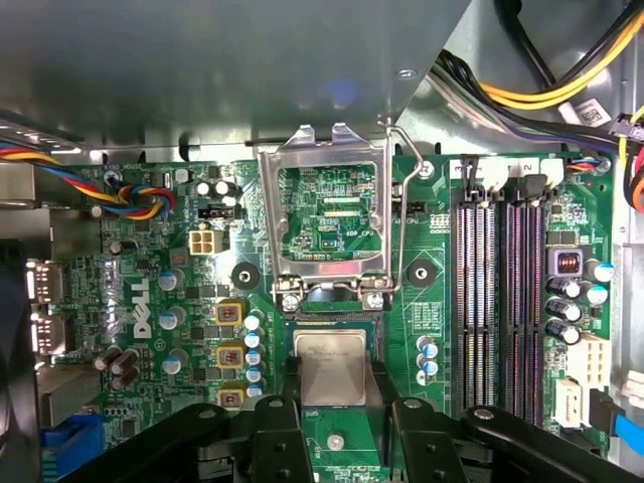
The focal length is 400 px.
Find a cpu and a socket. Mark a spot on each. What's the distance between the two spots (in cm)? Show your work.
Cpu: pixel (330, 364), depth: about 16.7 cm
Socket: pixel (332, 318), depth: about 16.9 cm
Gap across the image: about 1.9 cm
Depth gap = 16.9 - 16.7 = 0.2 cm
Straight-line distance = sqrt(gap across the image^2 + depth gap^2) = sqrt(1.9^2 + 0.2^2) = 1.9 cm
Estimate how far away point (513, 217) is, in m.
0.16
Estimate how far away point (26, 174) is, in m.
0.14
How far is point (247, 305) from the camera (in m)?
0.17
